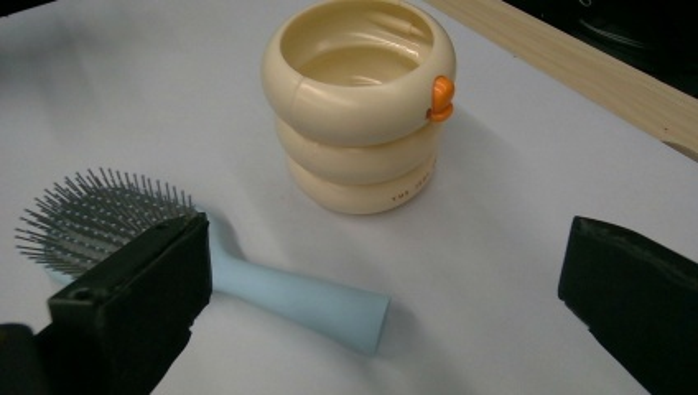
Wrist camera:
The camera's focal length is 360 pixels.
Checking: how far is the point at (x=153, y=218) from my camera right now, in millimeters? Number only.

219

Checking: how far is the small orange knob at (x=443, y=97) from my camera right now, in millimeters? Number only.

170

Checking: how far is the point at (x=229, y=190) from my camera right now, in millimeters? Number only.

257

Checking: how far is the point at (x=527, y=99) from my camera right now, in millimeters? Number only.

289

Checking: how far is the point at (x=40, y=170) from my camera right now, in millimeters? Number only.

279

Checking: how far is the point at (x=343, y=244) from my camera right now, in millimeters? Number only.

227

